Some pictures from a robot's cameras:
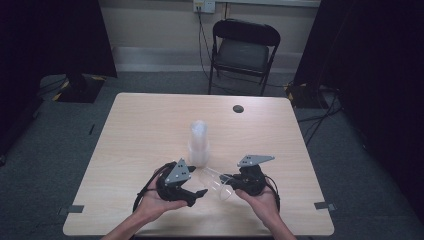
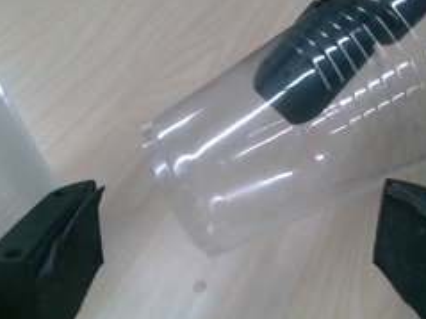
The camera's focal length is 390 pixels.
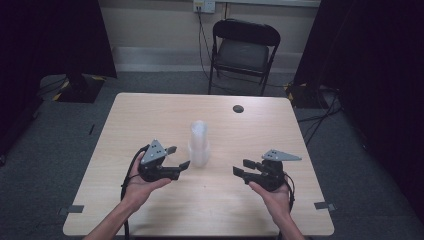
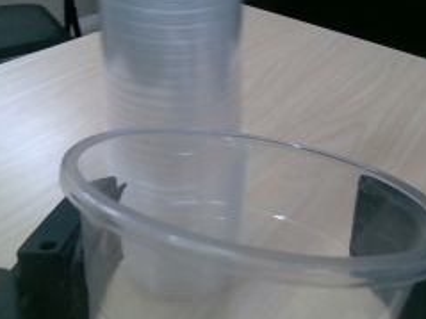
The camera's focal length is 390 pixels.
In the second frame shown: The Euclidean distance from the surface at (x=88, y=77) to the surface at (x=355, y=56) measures 9.6 in.
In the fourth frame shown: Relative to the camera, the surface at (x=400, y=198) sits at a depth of 3.7 in.
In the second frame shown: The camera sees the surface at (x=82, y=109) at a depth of 11.3 in.
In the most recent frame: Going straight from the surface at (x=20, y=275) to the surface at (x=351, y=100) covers 15.3 in.
